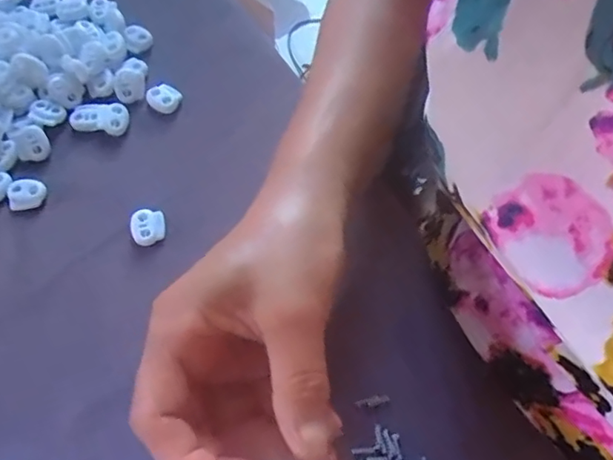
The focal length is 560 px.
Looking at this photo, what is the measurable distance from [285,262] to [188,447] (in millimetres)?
80

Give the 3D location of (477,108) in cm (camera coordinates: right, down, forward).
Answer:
(5.9, -4.2, 19.8)

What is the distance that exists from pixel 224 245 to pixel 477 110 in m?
0.115

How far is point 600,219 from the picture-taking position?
0.182 m

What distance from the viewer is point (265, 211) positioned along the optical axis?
0.251 metres

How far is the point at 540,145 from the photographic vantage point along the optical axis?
0.622ft

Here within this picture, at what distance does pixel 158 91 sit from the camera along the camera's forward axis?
36.1 cm

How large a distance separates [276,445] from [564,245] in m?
0.143

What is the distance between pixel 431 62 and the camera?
0.205m

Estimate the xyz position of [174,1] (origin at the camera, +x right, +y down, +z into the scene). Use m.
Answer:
(-0.180, -0.310, 0.758)

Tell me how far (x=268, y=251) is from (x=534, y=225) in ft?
0.333

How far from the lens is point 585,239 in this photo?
184 mm

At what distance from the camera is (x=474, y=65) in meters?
0.193

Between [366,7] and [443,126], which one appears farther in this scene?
[366,7]

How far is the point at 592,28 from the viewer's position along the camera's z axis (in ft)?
0.569

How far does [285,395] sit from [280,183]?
9.7 centimetres

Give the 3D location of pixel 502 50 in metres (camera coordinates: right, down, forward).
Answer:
(0.064, -0.058, 0.186)

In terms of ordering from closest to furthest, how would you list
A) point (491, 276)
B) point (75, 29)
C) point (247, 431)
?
1. point (247, 431)
2. point (491, 276)
3. point (75, 29)

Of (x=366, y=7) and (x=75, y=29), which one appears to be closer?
(x=366, y=7)

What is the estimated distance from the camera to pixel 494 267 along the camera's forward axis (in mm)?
270

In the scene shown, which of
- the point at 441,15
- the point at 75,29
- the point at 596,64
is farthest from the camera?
the point at 75,29

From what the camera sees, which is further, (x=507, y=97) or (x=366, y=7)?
(x=366, y=7)

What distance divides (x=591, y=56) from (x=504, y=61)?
0.025 metres
